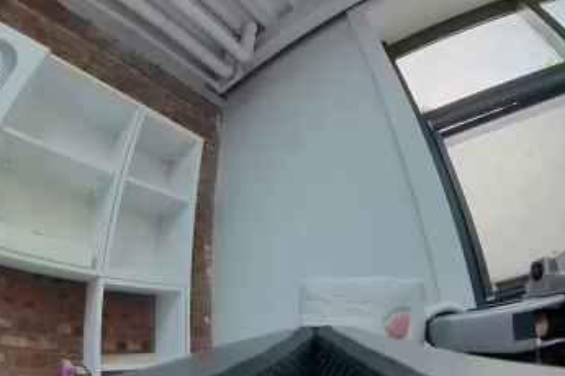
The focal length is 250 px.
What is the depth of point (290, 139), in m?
1.212
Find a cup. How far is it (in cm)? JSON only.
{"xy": [357, 303], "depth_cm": 16.1}
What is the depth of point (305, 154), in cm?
112.6
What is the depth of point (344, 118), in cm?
106.2
